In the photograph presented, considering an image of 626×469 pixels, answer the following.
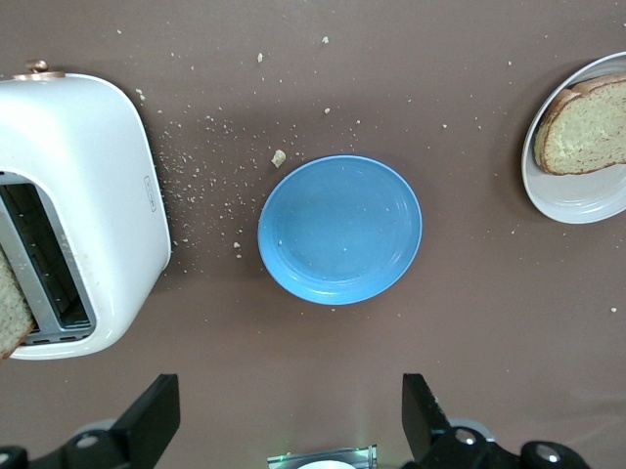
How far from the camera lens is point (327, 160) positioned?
421 mm

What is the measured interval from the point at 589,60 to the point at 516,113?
0.090 metres

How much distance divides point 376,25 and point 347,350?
1.398 ft

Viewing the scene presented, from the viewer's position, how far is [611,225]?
512mm

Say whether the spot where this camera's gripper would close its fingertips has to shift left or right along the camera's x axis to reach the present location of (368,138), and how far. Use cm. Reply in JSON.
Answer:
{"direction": "right", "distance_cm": 6.9}

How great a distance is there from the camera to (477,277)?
530 mm

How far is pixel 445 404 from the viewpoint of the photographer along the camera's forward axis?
2.100ft

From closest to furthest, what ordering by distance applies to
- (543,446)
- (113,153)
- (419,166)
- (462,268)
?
(543,446) → (113,153) → (419,166) → (462,268)

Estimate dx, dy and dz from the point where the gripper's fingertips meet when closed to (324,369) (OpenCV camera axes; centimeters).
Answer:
(2.2, 13.9, 41.6)

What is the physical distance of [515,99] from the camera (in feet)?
1.399

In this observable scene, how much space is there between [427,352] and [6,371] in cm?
60.9

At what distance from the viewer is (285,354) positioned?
55.9 centimetres

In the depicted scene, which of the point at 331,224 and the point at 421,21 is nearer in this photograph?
the point at 421,21

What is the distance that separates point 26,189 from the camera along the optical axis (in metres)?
0.295

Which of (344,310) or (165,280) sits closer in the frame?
(165,280)

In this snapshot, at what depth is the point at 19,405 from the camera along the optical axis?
1.827 ft

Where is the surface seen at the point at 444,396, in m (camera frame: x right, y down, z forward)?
(0.215, 0.264, 0.631)

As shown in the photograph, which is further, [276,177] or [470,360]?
[470,360]

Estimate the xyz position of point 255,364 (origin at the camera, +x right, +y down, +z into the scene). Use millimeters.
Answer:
(-90, 188, 564)

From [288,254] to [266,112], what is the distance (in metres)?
0.173

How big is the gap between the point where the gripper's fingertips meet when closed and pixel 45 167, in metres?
0.227

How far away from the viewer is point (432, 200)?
0.471 meters

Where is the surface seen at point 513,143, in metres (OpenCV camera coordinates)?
(0.234, -0.114, 0.449)

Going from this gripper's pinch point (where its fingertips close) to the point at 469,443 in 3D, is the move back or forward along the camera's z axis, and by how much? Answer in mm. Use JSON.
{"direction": "back", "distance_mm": 64}

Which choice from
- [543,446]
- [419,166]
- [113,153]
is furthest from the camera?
[419,166]

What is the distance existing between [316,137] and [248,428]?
48.5 cm

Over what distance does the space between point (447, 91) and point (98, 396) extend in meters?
0.635
